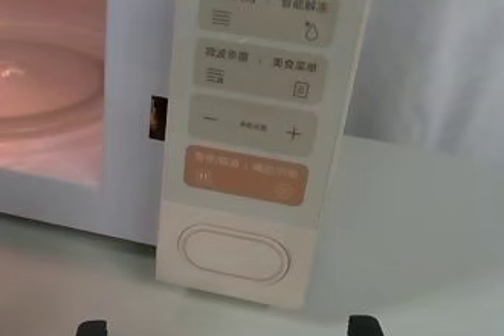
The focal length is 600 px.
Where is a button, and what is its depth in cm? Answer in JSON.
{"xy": [235, 254], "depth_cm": 31.0}
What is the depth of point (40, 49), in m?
0.532
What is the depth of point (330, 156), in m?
0.277
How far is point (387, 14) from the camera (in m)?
0.590
